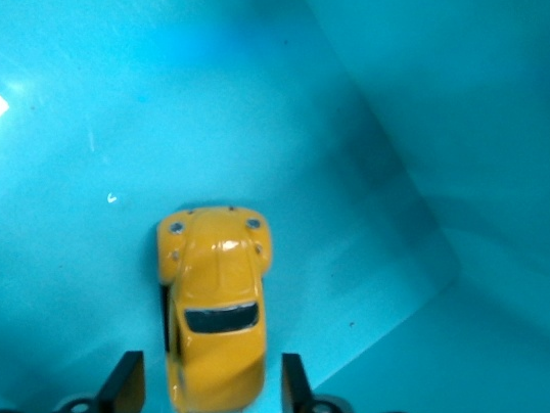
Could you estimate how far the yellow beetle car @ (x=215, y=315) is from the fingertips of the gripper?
2.7 centimeters.
